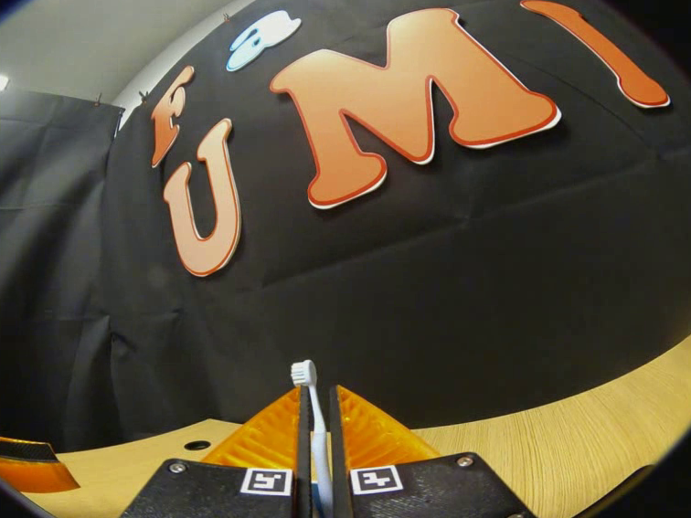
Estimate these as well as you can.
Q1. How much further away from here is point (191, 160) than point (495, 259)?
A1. Around 26.8 cm

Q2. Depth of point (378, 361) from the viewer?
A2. Around 37.2 cm

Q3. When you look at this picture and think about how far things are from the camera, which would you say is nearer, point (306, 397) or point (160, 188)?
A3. Point (306, 397)

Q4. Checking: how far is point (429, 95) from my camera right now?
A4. Around 31.4 cm

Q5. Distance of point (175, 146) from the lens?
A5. Around 61.5 cm

